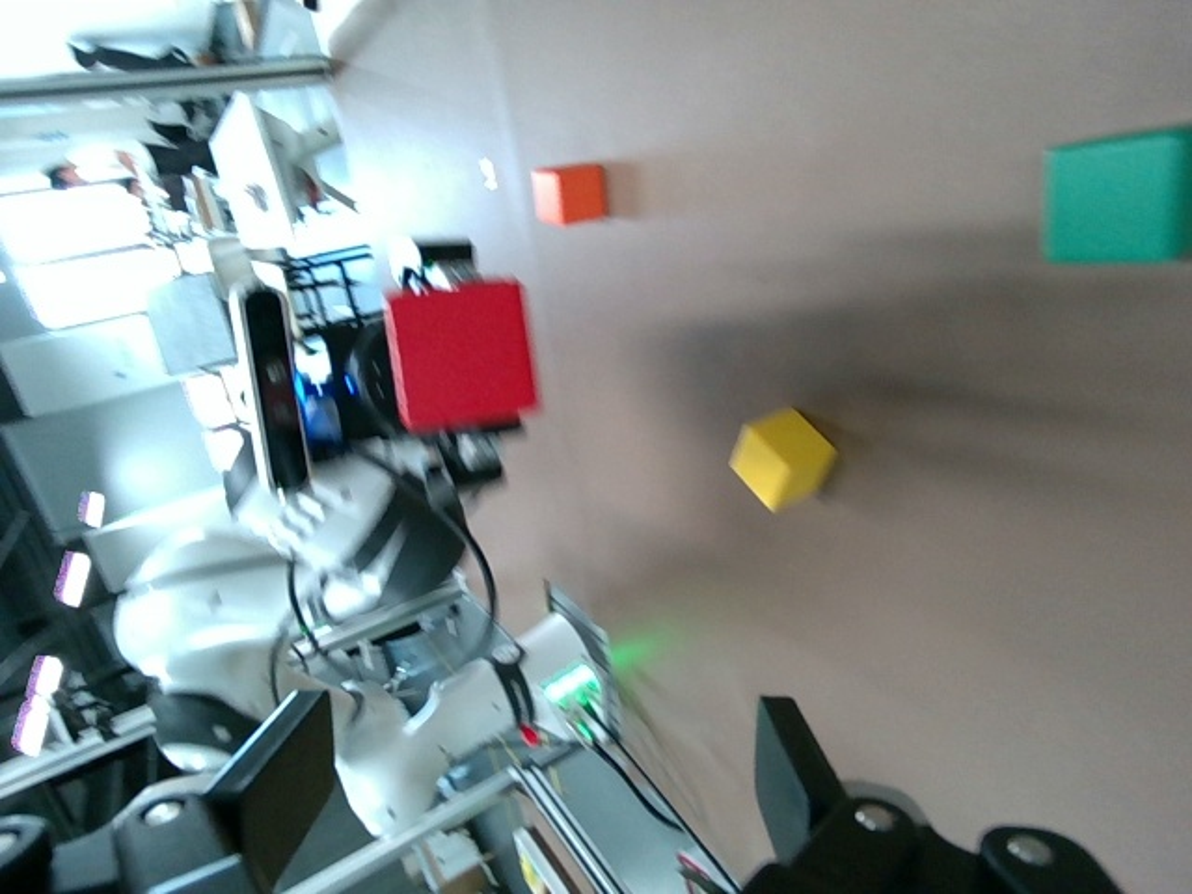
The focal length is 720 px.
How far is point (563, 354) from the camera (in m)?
0.89
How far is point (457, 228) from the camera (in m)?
1.06
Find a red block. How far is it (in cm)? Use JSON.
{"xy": [460, 352], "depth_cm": 21.6}
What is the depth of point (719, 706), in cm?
81.6
